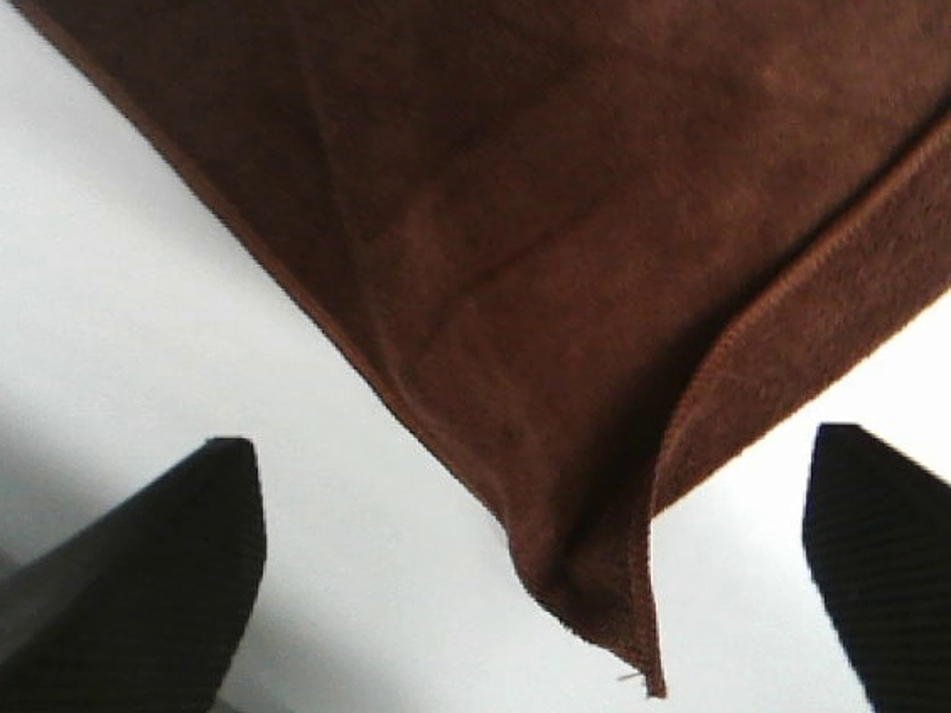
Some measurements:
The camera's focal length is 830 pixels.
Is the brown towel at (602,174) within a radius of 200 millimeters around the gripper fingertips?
yes
